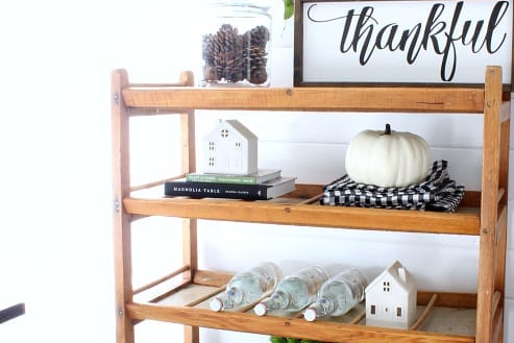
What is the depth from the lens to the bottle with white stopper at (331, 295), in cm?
191.7
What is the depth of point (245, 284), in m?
2.006
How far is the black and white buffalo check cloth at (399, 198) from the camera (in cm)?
181.8
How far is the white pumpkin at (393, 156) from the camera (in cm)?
184.9
